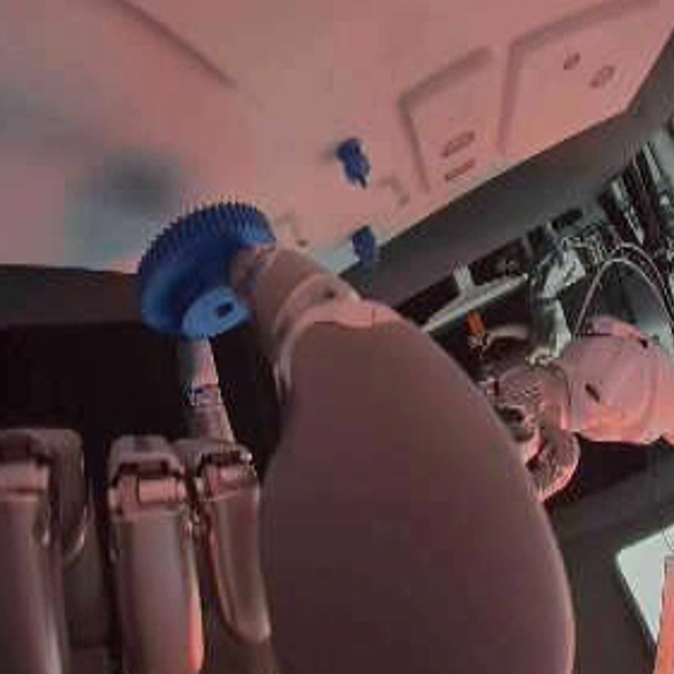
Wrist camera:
Which is at less depth: the board @ [82, 97] or the surface at [348, 195]? Answer in a sentence.
The board @ [82, 97] is in front.
What's the depth of the surface at [416, 61] in this frame? Answer in a sentence.
It's about 5.2 inches away.
When you look at this photo, can you tell me which of the two, the surface at [284, 221] or the surface at [195, 89], is positioned farther away from the camera that took it? Answer in a sentence.
I'd go with the surface at [284, 221].
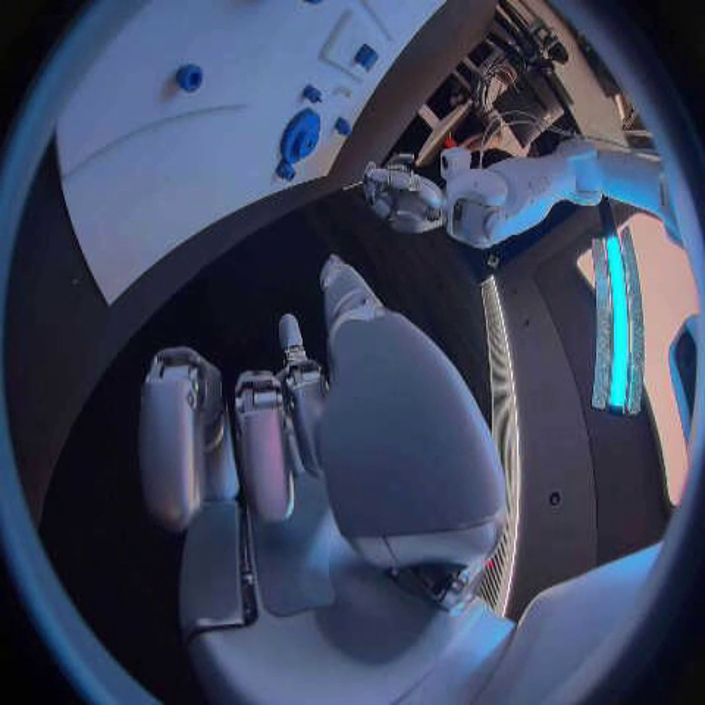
Which is at less depth: the surface at [182, 263] or the surface at [307, 169]? Answer in a sentence.
The surface at [182, 263] is in front.
What's the depth of the surface at [188, 193] in this frame? Answer in a sentence.
It's about 4.8 inches away.
When you look at this photo, can you tell me which of the two, the surface at [248, 153] or the surface at [215, 256], is positioned farther away from the camera that took it? Answer in a sentence.
I'd go with the surface at [215, 256].
